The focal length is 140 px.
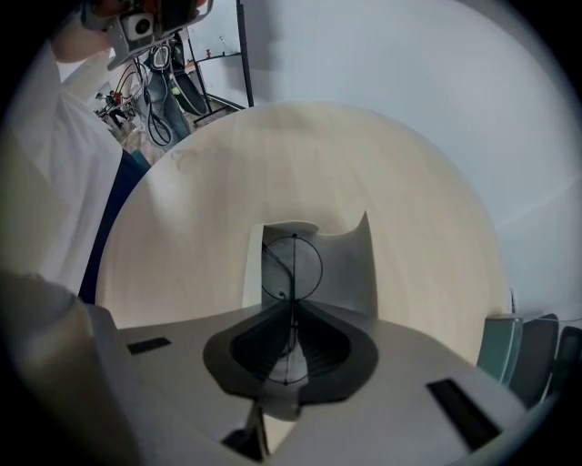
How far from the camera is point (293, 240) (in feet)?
0.428

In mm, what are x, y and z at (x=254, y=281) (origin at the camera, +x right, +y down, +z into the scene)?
(-33, 41, 109)

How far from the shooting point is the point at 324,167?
17.0cm

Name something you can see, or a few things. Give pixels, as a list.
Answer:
- glasses (294,268)
- box (499,350)

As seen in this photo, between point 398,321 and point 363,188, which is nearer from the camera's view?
point 398,321

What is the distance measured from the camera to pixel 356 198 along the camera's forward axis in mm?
156

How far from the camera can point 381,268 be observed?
129 mm

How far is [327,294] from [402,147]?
31.9 centimetres

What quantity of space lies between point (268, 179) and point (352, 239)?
0.386ft

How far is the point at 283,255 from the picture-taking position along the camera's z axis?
0.125m

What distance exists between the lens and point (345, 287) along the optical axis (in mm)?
120

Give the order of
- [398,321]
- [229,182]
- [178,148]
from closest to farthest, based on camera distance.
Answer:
[398,321], [229,182], [178,148]

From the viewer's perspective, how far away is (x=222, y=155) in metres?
0.171

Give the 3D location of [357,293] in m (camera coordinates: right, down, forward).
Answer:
(0.061, 0.058, 0.118)

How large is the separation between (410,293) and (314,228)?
134mm

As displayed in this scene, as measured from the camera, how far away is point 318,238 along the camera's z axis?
0.441 feet

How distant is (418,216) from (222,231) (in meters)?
0.256

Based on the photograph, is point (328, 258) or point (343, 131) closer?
point (328, 258)
